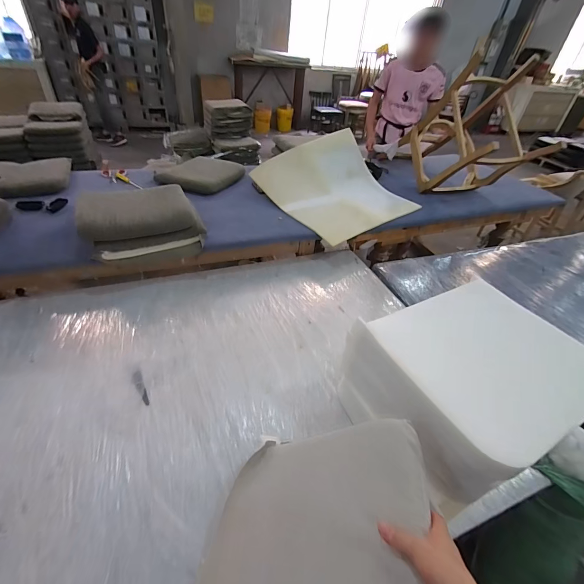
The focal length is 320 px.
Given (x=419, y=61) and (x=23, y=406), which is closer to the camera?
(x=23, y=406)

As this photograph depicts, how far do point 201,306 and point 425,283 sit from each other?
1.03 metres

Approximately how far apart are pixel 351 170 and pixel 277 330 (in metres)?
1.26

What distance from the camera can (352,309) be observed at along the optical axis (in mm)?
1325

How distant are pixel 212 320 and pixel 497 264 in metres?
1.58

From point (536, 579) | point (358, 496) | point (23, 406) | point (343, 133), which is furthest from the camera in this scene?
point (343, 133)

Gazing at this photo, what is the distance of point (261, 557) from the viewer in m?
0.60

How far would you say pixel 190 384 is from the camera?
3.256ft

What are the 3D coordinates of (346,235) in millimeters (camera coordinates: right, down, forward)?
(284, -294, 1633)

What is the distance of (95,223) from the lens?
121.9cm

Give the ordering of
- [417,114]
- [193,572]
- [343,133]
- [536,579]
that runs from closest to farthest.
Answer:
[193,572] < [536,579] < [343,133] < [417,114]

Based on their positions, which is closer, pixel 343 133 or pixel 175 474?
pixel 175 474

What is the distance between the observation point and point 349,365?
0.86 meters

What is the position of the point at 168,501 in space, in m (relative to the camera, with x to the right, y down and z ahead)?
(-0.294, 0.498, 0.749)

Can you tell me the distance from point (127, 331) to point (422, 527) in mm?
1050

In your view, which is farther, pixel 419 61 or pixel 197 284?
pixel 419 61

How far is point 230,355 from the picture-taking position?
1.08 metres

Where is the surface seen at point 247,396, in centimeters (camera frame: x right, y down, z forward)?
(-13.8, 32.5, 97.9)

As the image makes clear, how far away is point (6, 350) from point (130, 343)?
39.3cm

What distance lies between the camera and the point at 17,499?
2.403 ft

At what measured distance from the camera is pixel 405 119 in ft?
7.99

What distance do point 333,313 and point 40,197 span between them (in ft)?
4.98

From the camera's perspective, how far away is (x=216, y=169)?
185.0 centimetres
